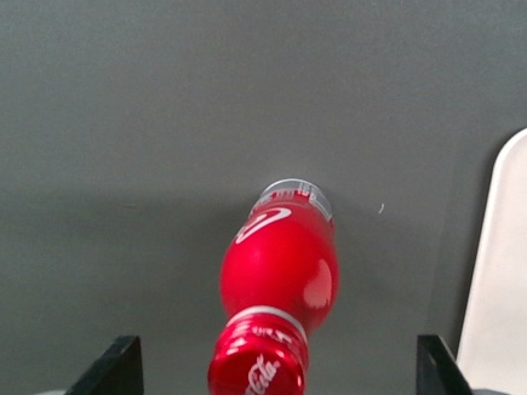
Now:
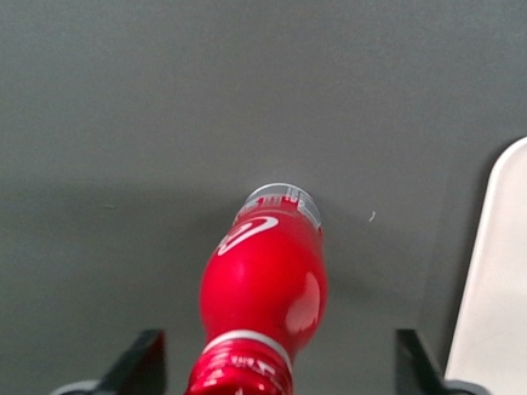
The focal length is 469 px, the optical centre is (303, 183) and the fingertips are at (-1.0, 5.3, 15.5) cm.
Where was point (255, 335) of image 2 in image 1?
[273, 310]
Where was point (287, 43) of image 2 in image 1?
[295, 44]
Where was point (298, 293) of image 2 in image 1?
[312, 276]
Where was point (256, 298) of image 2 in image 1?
[273, 279]
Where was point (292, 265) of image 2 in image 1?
[305, 251]
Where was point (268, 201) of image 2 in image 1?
[281, 195]
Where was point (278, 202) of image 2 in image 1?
[290, 196]
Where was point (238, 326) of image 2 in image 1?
[257, 303]
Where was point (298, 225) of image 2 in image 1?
[310, 216]
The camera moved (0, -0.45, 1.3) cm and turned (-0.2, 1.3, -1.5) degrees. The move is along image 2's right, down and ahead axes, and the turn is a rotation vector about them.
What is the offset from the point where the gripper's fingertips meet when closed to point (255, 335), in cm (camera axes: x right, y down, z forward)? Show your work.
In image 1: (273, 310)
Lens distortion: small
With the camera's turn undone = (273, 310) rotated by (0.2, -1.3, 1.5) degrees = (259, 308)
Shift in y = 308 - 335 = -27 px
Pixels from centre = 308 - 183 = 125 px
Depth = (focal length · move down - pixels from centre · move ahead) / shift = (469 · (-0.45) - 125 · 1.3) / (-27) = (-211.05 - 162.5) / (-27) = -373.55 / (-27) = 13.8 cm
Right of the camera = (x - centre x) · depth / focal length = (255 - 303) · 13.8 / 469 = -1.4 cm
Down from the camera = (y - centre y) · depth / focal length = (335 - 183) · 13.8 / 469 = 4.5 cm
Offset = (right, down, depth) - fingertips = (-1.4, 4.5, 13.8) - (-1.0, 5.3, 15.5) = (-0.4, -0.8, -1.7) cm
Would closing now pinch that exact spot? maybe
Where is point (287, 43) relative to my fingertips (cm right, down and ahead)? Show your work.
In image 1: (295, 44)
Lens distortion: small
With the camera's turn undone = (295, 44) rotated by (0.2, -1.3, 1.5) degrees = (288, 42)
Shift in x = 288 - 287 = 1 px, too small to triangulate
Estimated depth ≈ 27.8 cm
Right of the camera = (x - centre x) · depth / focal length = (287 - 303) · 27.8 / 469 = -0.9 cm
Down from the camera = (y - centre y) · depth / focal length = (43 - 183) · 27.8 / 469 = -8.3 cm
Offset = (right, down, depth) - fingertips = (-0.9, -8.3, 27.8) - (-1.0, 5.3, 15.5) = (0.1, -13.6, 12.3) cm
Would closing now pinch that exact spot? no
